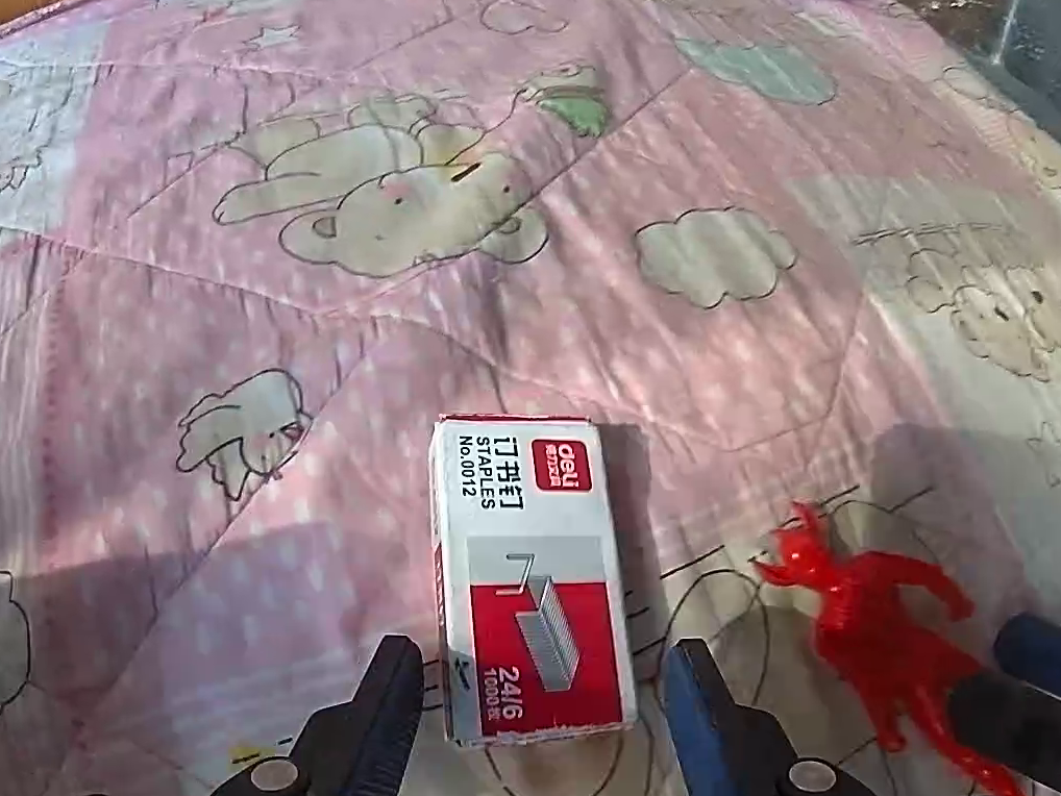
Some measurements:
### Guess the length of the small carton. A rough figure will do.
around 7 centimetres

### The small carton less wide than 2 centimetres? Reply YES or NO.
NO

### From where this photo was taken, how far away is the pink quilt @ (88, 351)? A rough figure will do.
around 15 centimetres

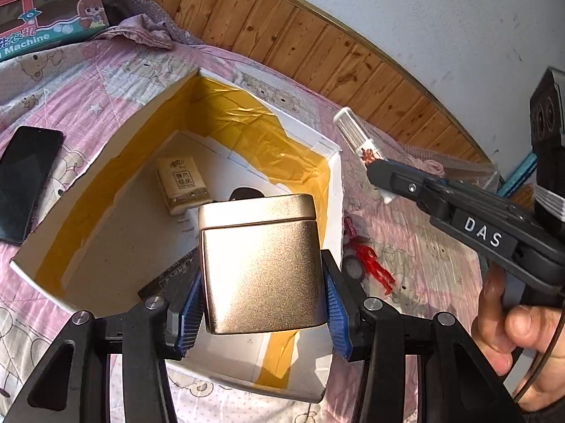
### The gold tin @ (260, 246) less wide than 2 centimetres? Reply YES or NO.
NO

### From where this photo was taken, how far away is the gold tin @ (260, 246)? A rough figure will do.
around 9 centimetres

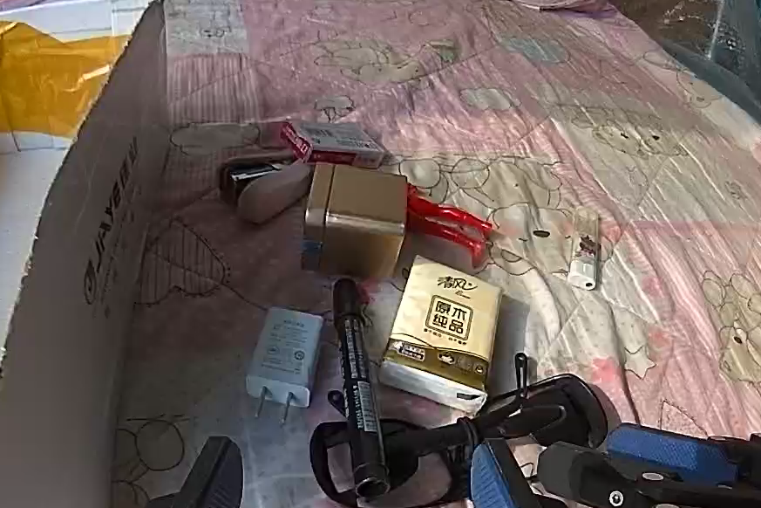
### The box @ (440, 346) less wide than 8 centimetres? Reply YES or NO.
YES

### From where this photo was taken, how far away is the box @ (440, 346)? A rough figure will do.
around 26 centimetres

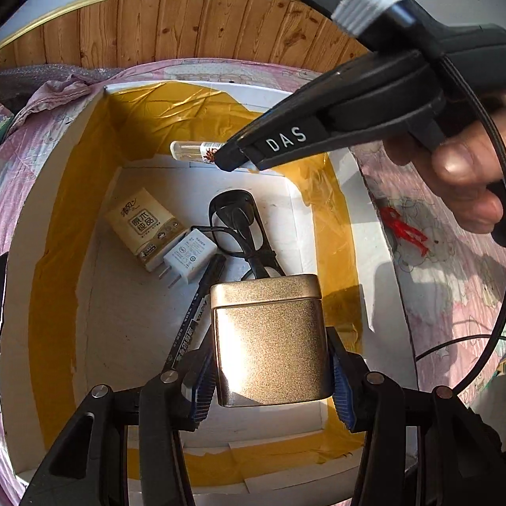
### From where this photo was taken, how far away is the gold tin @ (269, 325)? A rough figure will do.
around 9 centimetres

